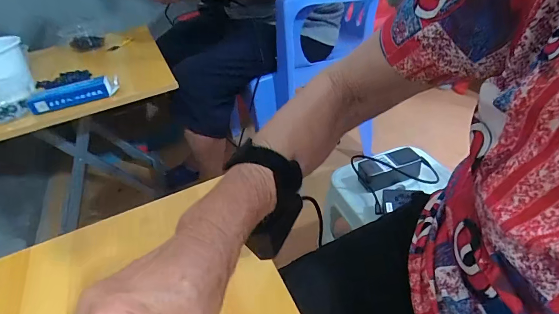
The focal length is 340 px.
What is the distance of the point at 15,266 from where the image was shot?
1.231ft

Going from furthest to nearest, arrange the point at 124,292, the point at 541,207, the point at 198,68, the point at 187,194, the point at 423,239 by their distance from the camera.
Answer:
the point at 198,68
the point at 187,194
the point at 423,239
the point at 541,207
the point at 124,292

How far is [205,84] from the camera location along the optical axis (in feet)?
2.732

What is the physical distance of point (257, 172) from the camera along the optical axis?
0.853 ft

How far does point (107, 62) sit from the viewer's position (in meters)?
0.900

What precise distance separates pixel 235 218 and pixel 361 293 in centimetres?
30.5

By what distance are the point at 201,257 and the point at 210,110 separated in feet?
2.372

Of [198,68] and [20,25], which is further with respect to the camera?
[20,25]

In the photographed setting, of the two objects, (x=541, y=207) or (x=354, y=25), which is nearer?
(x=541, y=207)

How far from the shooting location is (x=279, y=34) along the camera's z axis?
791 millimetres

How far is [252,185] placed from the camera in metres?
0.253

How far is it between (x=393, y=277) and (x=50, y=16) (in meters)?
1.195

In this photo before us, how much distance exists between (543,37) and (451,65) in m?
0.059

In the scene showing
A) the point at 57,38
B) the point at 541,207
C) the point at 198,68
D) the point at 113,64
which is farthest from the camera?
the point at 57,38

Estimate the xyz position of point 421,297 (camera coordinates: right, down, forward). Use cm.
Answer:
(13.6, 13.5, 32.5)

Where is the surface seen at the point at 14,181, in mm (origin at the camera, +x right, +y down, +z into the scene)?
(-777, 71, 998)

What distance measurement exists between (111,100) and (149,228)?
0.376m

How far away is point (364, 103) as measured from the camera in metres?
0.330

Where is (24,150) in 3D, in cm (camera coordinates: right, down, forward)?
(-78.7, -2.0, 105.0)

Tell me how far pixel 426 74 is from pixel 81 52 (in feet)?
3.032

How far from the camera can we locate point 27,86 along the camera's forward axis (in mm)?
711

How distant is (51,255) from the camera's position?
37.6 centimetres

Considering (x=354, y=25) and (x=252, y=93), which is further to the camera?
(x=354, y=25)
